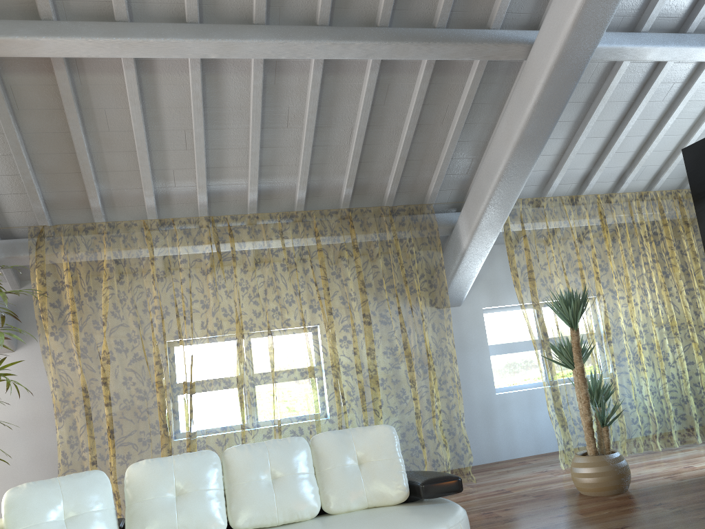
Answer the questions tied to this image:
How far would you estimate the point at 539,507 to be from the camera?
14.3 ft

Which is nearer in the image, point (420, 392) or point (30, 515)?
point (30, 515)

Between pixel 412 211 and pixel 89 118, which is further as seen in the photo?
pixel 412 211

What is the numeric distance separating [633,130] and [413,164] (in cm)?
215

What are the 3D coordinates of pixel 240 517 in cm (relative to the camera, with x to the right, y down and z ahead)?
(-56, 126, 304)

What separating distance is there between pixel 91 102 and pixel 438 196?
3180 mm

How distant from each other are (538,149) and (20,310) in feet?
15.6

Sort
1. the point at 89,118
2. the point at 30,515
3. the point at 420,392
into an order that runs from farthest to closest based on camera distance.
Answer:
the point at 420,392 > the point at 89,118 > the point at 30,515

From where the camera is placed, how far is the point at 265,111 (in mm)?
4676

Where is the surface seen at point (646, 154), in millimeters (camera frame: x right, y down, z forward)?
(2888, -1080, 6005)

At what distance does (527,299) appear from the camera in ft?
38.7

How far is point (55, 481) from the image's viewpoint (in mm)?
2960

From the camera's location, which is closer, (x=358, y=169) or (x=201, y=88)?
(x=201, y=88)

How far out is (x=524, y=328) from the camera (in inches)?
271

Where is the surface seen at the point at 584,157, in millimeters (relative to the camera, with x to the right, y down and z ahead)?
(2253, -1041, 5936)

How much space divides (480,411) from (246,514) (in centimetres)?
386

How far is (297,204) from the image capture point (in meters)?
5.50

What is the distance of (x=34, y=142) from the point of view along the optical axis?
4454 millimetres

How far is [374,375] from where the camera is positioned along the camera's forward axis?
14802 mm

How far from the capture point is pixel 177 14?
12.8ft

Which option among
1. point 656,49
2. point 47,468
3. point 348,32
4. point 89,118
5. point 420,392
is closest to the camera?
point 348,32

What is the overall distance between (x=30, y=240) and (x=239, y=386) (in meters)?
5.98

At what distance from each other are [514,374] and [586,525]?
9.92 feet
